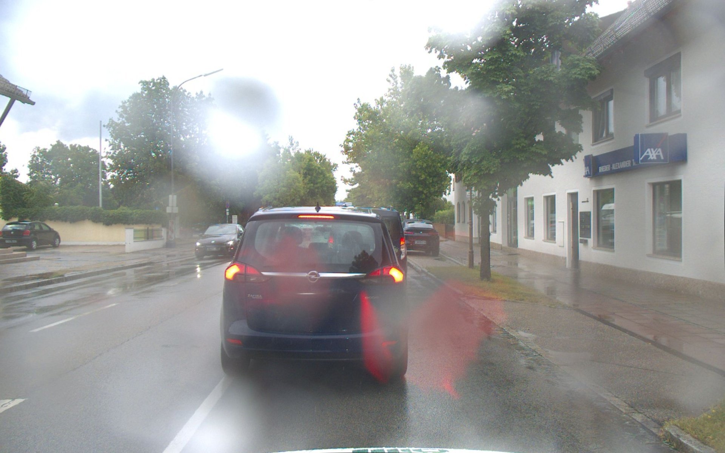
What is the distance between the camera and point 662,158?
1267cm

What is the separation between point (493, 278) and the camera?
15.1 meters

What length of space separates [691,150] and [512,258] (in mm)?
12839

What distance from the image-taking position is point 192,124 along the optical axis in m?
44.3

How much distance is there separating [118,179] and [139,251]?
412 inches

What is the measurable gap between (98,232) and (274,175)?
25504 mm

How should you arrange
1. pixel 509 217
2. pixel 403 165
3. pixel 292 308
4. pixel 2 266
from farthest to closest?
pixel 403 165 → pixel 509 217 → pixel 2 266 → pixel 292 308

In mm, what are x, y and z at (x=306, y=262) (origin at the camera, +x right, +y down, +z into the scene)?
(-538, 328, 5256)

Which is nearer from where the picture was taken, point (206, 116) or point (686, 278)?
point (686, 278)

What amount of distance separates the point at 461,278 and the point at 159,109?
3240cm

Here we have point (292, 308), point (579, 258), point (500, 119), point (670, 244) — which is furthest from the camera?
point (579, 258)

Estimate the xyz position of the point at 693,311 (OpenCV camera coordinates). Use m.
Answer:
(5.45, 1.42, 10.22)

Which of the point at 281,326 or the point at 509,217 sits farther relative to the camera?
the point at 509,217

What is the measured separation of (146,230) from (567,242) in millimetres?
22276

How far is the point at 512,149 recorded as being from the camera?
13.9m

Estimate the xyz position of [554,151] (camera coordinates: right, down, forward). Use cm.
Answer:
(428, -157, 1402)

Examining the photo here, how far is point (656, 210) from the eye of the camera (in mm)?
14200

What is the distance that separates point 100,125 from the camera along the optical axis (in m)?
36.8

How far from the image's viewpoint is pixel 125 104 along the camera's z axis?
4250 centimetres

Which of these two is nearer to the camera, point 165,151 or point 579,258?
point 579,258

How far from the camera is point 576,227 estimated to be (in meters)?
19.9

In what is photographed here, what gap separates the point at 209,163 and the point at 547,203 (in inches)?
1047

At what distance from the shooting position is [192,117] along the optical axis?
4215cm
